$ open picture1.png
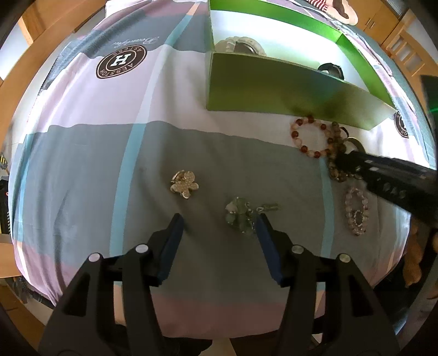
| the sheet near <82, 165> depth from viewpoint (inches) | 5.2 |
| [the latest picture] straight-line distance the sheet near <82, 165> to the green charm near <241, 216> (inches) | 6.5 |
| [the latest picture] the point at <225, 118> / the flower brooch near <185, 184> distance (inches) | 3.1 |
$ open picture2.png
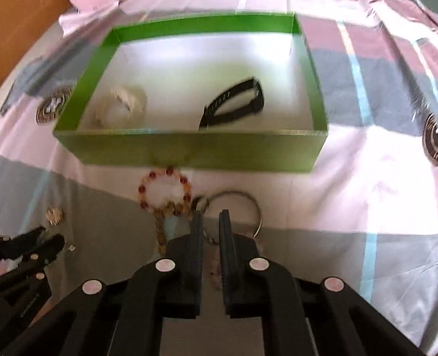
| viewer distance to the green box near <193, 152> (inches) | 8.9 |
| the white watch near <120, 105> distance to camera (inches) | 11.5 |
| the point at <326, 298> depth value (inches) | 2.4 |
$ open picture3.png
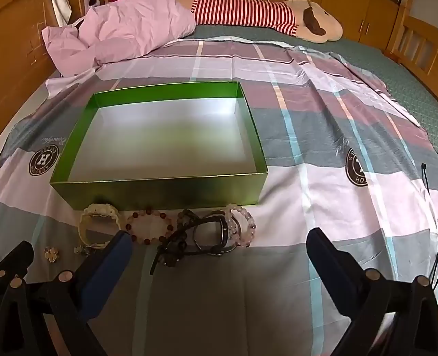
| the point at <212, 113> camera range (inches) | 15.3 |
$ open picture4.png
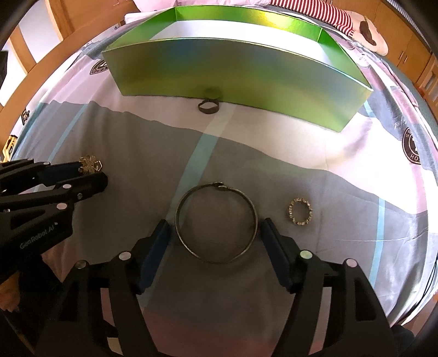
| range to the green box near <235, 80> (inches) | 5.3 |
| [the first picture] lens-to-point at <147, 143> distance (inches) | 5.7 |
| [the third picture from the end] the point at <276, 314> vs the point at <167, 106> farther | point at <167, 106> |
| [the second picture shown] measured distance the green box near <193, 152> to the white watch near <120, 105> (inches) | 5.6 |
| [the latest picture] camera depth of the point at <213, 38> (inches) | 3.9 |
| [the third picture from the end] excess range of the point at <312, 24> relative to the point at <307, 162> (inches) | 5.3 |
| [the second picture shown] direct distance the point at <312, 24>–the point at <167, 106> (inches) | 12.4 |
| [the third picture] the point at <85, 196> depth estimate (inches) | 9.2 |
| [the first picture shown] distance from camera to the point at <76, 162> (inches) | 5.2 |
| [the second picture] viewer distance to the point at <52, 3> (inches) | 16.8 |
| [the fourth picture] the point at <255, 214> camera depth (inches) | 4.8 |
